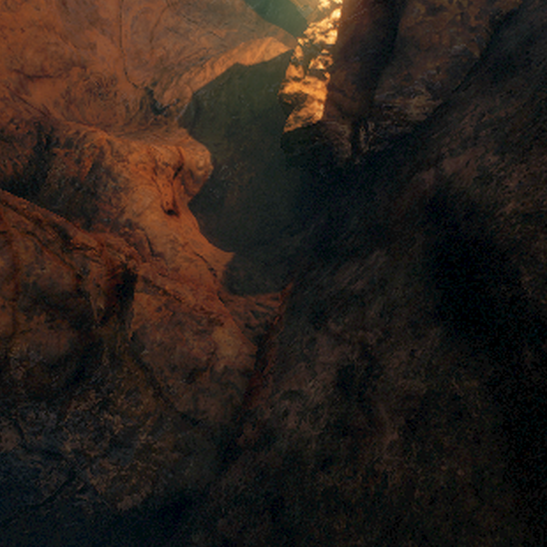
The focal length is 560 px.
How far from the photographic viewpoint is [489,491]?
280cm

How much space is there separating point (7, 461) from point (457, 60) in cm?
613

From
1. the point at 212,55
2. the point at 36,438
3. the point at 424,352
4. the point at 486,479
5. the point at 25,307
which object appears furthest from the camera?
the point at 212,55

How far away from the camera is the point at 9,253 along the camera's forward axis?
4.50m

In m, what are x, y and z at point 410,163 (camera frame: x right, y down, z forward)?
(1.27, -1.03, 5.25)

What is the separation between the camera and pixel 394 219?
5.01 metres

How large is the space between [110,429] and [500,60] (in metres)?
4.86

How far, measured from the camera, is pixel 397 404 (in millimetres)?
3649

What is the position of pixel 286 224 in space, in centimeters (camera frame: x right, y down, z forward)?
(16, -59, 678)

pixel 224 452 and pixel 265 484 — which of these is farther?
pixel 224 452

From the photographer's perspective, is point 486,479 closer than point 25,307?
Yes

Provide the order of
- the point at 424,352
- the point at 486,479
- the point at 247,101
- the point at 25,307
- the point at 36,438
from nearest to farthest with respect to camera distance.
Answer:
1. the point at 486,479
2. the point at 424,352
3. the point at 25,307
4. the point at 36,438
5. the point at 247,101

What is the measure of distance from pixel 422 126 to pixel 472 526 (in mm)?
3851

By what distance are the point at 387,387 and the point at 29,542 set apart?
14.2 ft

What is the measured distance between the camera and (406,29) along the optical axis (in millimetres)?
5661

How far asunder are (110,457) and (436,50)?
16.4ft

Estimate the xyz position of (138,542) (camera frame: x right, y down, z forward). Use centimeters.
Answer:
(-116, 231, 487)

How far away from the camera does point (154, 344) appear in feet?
16.0

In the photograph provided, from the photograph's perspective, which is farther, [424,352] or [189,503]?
[189,503]

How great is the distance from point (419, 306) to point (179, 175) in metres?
3.84

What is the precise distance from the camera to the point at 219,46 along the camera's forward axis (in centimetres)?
906

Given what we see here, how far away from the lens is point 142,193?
5941 millimetres

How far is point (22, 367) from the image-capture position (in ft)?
14.8
